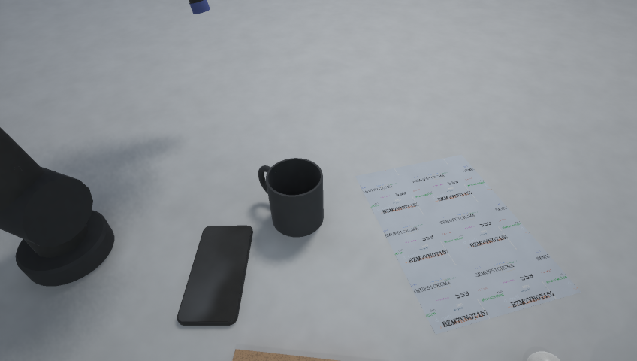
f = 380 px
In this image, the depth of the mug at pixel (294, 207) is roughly 52.5 cm.
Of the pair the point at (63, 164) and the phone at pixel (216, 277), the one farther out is the point at (63, 164).
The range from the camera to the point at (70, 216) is 48.5 cm.
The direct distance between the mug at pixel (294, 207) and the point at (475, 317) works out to 27.1 cm.
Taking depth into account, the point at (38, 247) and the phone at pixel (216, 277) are 23.4 cm apart.
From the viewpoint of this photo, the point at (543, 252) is 53.9 cm away.
